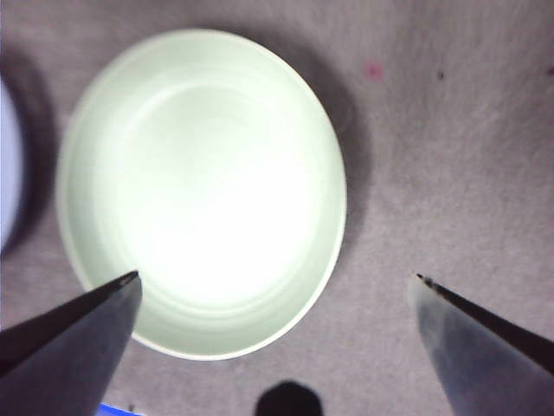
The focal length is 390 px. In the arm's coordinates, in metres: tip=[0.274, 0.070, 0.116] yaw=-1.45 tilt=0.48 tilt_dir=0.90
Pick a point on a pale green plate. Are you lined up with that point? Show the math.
Pale green plate: at (201, 172)
Where the gripper would land: (340, 246)
Offset right in the image ≈ -0.096 m
Offset up in the image ≈ 0.044 m
Image right, in the arm's axes = (cos(yaw), sin(yaw)) = (cos(-1.45), sin(-1.45)) = (0.121, -0.993)
Image up, in the arm's axes = (-sin(yaw), cos(yaw)) = (0.993, 0.121)
Move = offset right × image right + offset up × image up = -0.096 × (0.121, -0.993) + 0.044 × (0.993, 0.121) = (0.032, 0.101) m
Goal = tip + move = (0.274, 0.070) + (0.032, 0.101) = (0.306, 0.171) m
Distance to move = √(0.032² + 0.101²) = 0.106 m
Lined up (within 0.02 m)? 0.106 ≥ 0.02, so no
